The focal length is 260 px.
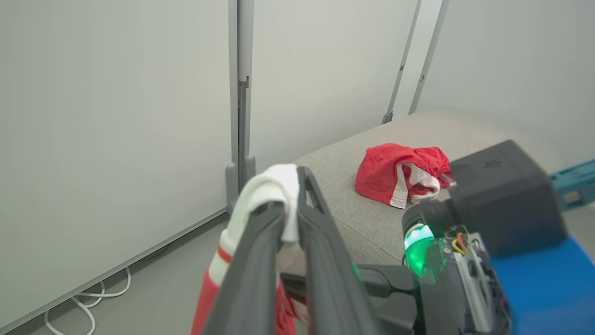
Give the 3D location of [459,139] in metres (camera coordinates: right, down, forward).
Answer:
(0.509, -0.088, 0.795)

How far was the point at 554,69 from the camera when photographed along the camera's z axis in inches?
38.03

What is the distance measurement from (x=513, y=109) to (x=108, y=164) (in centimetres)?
149.7

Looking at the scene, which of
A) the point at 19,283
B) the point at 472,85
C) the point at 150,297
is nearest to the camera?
the point at 19,283

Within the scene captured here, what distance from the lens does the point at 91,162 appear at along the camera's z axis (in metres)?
0.507

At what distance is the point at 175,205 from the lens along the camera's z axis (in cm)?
71.2

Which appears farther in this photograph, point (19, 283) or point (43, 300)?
point (43, 300)

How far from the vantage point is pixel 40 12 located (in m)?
0.363

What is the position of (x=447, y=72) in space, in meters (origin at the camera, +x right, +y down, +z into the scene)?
(0.746, -0.470, 1.244)

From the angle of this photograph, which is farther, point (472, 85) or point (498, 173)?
point (472, 85)

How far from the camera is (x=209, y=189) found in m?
0.781

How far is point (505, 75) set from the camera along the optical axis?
108.4cm

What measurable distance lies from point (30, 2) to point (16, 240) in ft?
1.375

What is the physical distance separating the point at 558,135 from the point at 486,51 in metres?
0.467

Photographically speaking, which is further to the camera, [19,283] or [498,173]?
[19,283]

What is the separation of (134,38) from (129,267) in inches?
24.26

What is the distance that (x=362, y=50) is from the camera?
105.6 cm

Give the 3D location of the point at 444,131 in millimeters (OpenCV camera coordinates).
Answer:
(509, -124, 876)

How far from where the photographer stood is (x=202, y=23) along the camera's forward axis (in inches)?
22.13

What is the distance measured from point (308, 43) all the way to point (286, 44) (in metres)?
0.097

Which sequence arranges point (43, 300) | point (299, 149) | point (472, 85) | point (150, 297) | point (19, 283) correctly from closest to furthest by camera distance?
point (19, 283) < point (43, 300) < point (150, 297) < point (299, 149) < point (472, 85)

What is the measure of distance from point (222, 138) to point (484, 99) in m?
1.194

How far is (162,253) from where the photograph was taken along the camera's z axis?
78.5 cm
